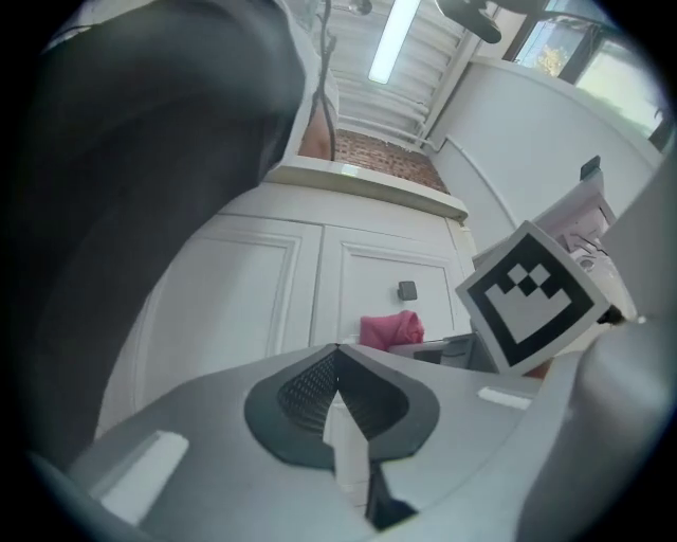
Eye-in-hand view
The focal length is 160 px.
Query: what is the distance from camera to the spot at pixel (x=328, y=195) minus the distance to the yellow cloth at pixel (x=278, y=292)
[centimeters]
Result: not in the image
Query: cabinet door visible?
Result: yes
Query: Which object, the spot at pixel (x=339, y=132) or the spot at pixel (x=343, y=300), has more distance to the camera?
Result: the spot at pixel (x=339, y=132)
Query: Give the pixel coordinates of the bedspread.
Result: no bedspread in this image
